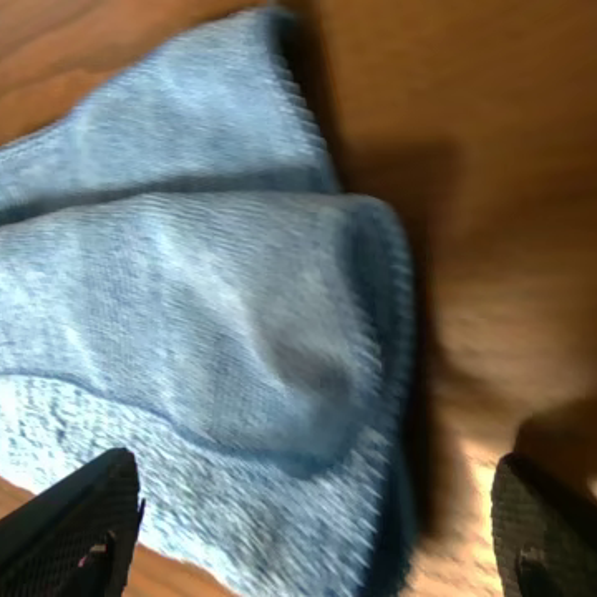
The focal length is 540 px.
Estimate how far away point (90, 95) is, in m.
0.158
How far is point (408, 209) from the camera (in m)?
0.102
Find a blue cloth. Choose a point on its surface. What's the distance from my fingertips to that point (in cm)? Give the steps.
Where the fingertips would meet: at (313, 493), depth ≈ 9.5 cm
Blue cloth: at (163, 287), depth ≈ 13.6 cm
Forward = object depth - fingertip depth = 13.6 - 9.5 = 4.1 cm
Right of the fingertips ≈ -3.8 cm
Down from the fingertips ≈ -3.7 cm
Distance = √(forward² + right² + down²) = √(4.1² + (-3.8)² + (-3.7)²) = 6.7 cm
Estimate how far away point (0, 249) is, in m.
0.172
